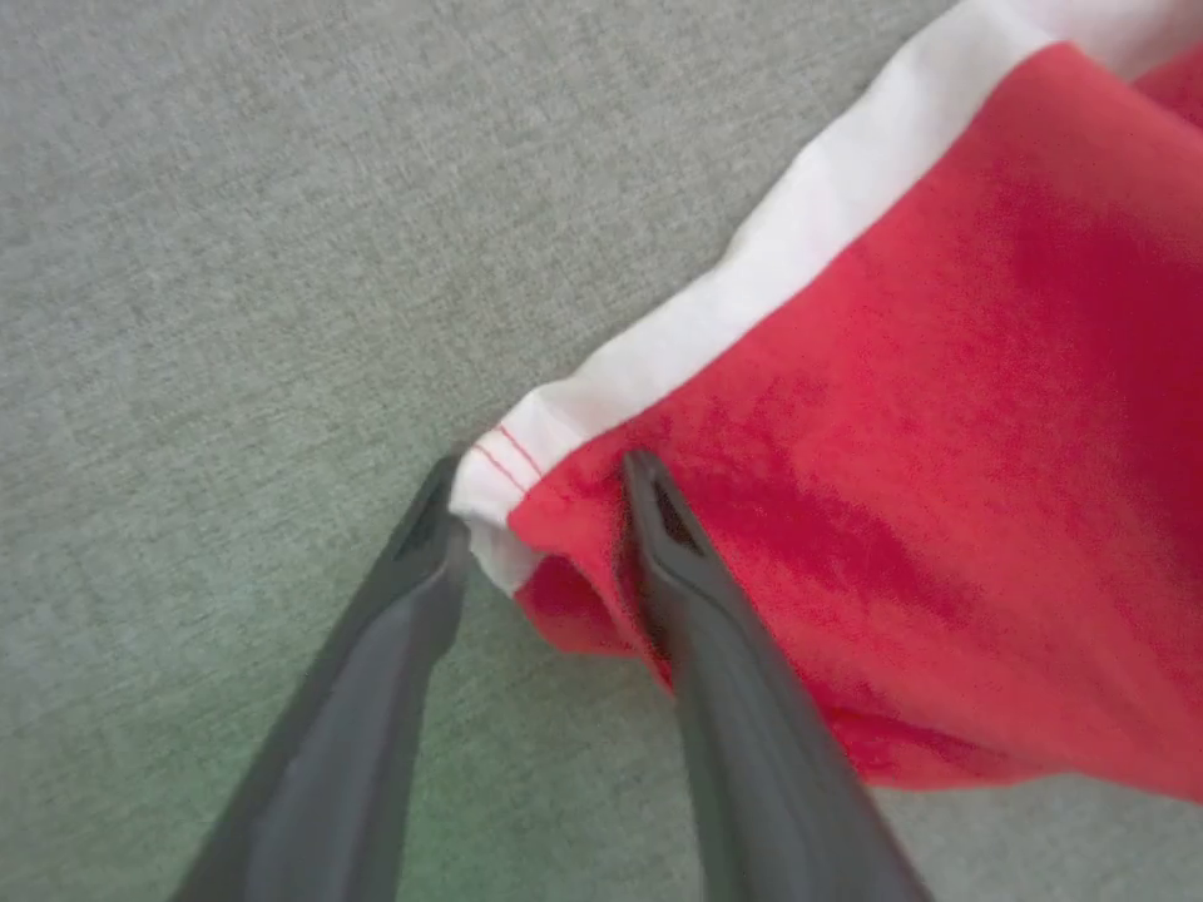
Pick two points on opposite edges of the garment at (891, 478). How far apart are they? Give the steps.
Real span ≈ 12.2 cm
Opposite edges: (891, 59), (891, 786)
Span in the image = 786 - 59 = 727 px
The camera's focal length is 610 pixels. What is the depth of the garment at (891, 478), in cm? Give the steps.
Distance from the camera = focal length * real span / span in the image = 610 * 12.2 / 727 = 10.2 cm
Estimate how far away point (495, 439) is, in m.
0.096
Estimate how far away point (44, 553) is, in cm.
9.2
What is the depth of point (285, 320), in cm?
9.6
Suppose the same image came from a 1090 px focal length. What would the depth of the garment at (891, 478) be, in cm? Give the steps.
Distance from the camera = focal length * real span / span in the image = 1090 * 12.2 / 727 = 18.3 cm
